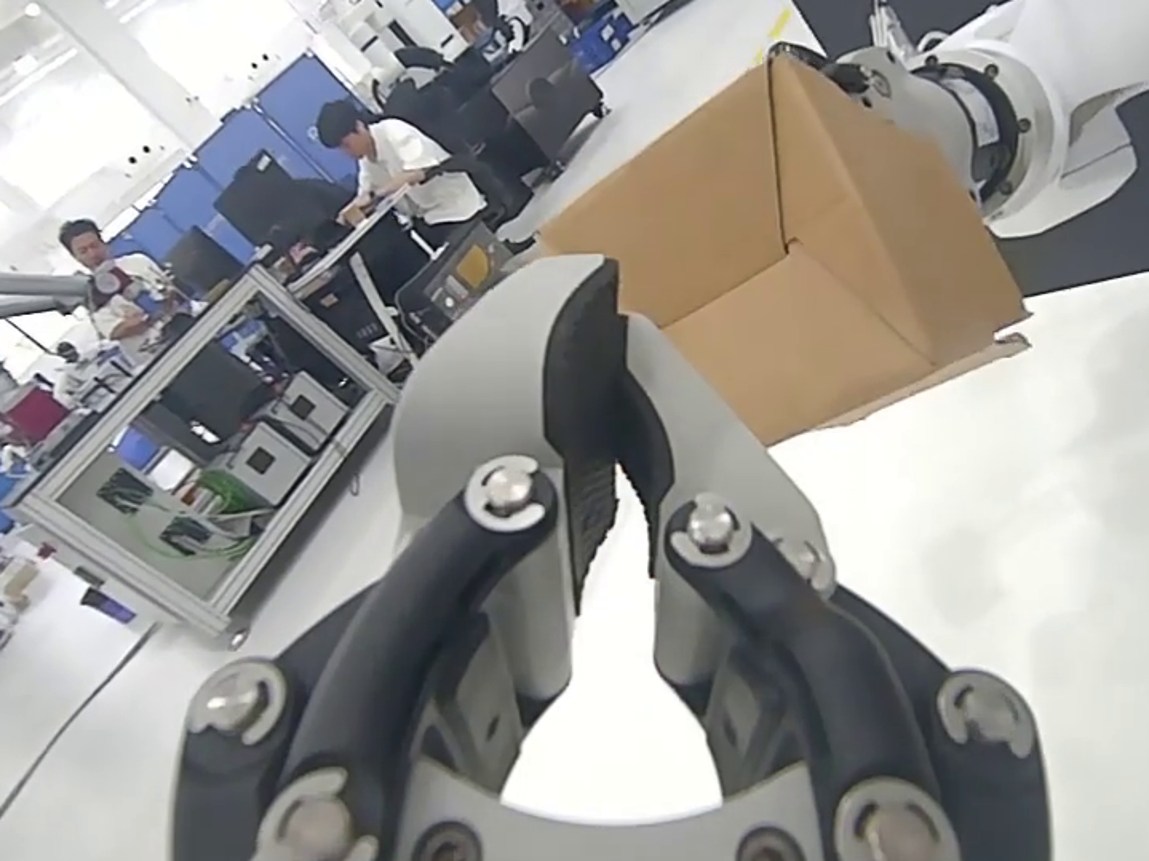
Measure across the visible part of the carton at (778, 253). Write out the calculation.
Real size ≈ 7.9 cm
Edge pixels: (680, 121), (889, 402)
Apparent size = √((889 − 680)² + (402 − 121)²) = 350 px
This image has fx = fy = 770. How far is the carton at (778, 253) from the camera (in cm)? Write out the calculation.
Depth = focal length × real size ÷ apparent size = 770 × 7.9 ÷ 350 = 17.4 cm
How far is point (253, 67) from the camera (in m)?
5.945
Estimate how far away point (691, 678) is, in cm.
8.8
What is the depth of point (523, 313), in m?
0.109
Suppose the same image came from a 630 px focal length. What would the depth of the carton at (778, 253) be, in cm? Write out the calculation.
Depth = focal length × real size ÷ apparent size = 630 × 7.9 ÷ 350 = 14.2 cm
